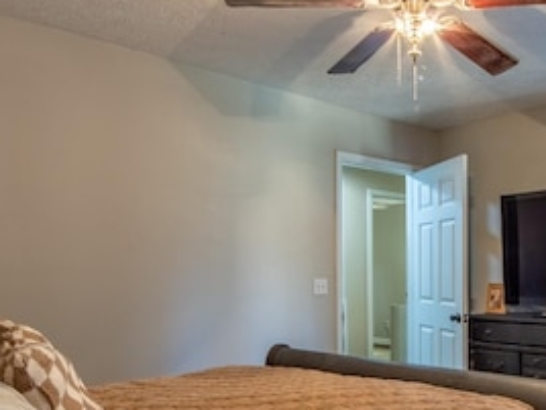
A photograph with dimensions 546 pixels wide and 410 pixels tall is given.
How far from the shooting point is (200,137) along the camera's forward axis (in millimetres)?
3622

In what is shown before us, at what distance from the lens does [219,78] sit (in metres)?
3.71

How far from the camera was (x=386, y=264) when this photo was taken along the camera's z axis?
7.27 m

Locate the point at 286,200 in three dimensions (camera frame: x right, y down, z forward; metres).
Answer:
(0.10, -0.02, 3.91)

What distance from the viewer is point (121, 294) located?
3282 mm

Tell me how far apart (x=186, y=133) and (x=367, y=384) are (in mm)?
1985

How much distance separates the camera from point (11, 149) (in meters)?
3.08

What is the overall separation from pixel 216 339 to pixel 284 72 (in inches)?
62.5

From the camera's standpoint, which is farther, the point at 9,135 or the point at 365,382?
the point at 9,135

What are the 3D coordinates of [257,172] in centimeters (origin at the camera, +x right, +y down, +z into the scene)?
(-7, -19, 381)

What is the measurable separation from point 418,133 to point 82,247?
266 cm

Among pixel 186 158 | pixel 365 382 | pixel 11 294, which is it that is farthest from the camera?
pixel 186 158

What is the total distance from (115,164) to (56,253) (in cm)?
54

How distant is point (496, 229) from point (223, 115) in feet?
6.93

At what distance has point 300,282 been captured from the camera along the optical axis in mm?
3928

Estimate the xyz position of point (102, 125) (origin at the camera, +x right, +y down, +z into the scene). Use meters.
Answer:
(-0.82, -0.39, 3.32)

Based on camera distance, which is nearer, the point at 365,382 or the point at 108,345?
the point at 365,382

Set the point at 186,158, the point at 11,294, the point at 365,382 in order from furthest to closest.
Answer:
the point at 186,158 → the point at 11,294 → the point at 365,382

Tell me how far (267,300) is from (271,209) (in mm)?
571

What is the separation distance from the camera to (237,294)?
3.66 m

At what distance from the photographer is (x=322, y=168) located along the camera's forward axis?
410cm

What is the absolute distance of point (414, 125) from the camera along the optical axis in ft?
15.3

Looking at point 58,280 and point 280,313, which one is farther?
point 280,313
